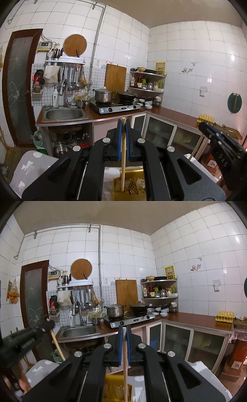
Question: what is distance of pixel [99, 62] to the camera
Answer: 4.7 ft

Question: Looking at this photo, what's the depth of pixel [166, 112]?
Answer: 4.9 ft

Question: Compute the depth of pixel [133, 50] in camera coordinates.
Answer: 6.0 ft

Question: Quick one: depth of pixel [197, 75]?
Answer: 4.2 ft

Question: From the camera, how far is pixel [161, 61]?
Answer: 6.1 ft

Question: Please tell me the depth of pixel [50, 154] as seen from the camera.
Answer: 2.3 ft

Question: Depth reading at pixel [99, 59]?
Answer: 4.7 ft

